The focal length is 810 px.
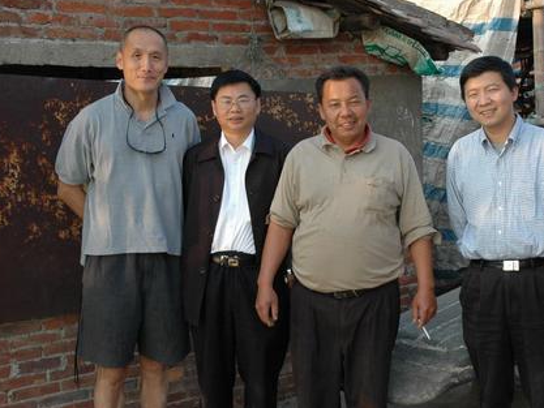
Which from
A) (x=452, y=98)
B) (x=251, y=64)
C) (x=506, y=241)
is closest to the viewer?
(x=506, y=241)

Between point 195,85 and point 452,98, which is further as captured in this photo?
point 452,98

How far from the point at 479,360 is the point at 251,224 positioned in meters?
1.26

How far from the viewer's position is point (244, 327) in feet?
12.9

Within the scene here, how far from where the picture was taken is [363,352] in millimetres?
3731

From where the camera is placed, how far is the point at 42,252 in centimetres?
451

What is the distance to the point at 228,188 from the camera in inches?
156

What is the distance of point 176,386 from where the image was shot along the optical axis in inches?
200

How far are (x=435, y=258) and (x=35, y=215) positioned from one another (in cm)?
346

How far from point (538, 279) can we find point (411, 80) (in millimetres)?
2605

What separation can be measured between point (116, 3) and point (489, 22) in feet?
12.2

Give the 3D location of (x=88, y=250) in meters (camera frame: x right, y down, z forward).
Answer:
(-0.88, 0.22, 3.89)

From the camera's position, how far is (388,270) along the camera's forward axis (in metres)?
3.68

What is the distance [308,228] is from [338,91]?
0.64 meters

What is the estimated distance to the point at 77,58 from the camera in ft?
15.2

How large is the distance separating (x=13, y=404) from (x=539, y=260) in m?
2.89

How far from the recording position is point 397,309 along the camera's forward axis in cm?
376

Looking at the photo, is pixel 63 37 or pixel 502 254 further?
pixel 63 37

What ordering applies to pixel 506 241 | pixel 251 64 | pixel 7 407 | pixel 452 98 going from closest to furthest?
1. pixel 506 241
2. pixel 7 407
3. pixel 251 64
4. pixel 452 98

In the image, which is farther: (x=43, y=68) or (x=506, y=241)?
(x=43, y=68)

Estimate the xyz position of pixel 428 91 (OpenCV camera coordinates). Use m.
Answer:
(1.35, -0.97, 6.92)

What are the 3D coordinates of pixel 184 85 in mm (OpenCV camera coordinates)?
(-542, -738, 5037)

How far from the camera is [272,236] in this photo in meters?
3.81
